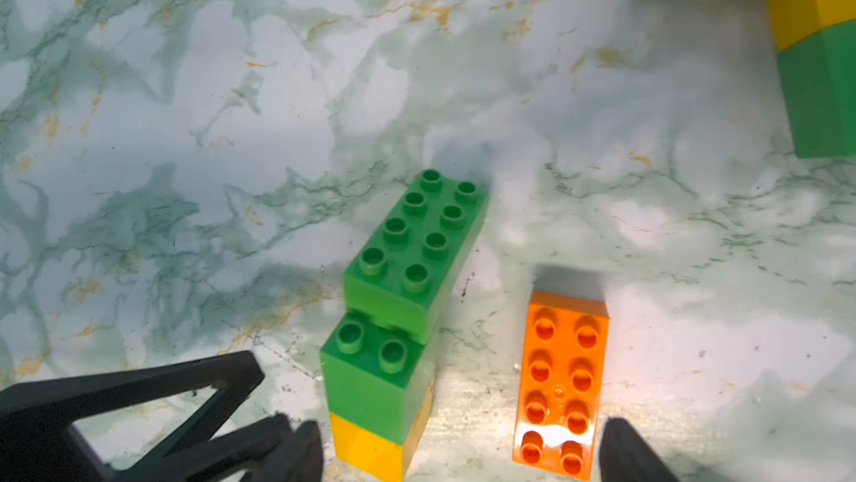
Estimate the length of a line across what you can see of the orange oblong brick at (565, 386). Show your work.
Actual size ≈ 3.1 cm
Edge pixels: (520, 381), (600, 391)
Size in pixels = √((600 − 520)² + (391 − 381)²) = 81 px
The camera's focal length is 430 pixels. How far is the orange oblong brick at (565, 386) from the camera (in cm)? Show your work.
Depth = focal length × actual size ÷ size in pixels = 430 × 3.1 ÷ 81 = 16.5 cm
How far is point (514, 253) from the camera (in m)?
0.194
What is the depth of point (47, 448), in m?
0.150
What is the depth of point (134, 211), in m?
0.244
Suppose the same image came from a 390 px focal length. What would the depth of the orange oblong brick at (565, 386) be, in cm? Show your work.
Depth = focal length × actual size ÷ size in pixels = 390 × 3.1 ÷ 81 = 14.9 cm
